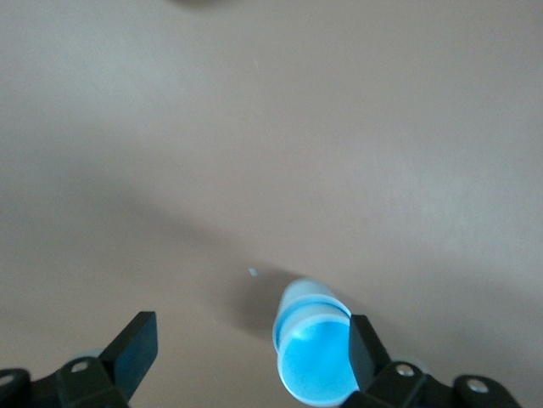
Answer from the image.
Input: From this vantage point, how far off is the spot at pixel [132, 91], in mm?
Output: Estimated at 353 millimeters.
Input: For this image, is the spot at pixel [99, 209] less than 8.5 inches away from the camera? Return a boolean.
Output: false
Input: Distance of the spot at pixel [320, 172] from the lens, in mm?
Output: Looks like 361 millimeters.
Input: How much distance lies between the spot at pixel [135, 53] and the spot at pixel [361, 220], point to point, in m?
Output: Close to 0.304 meters.
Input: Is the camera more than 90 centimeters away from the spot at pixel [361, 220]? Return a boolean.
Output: false
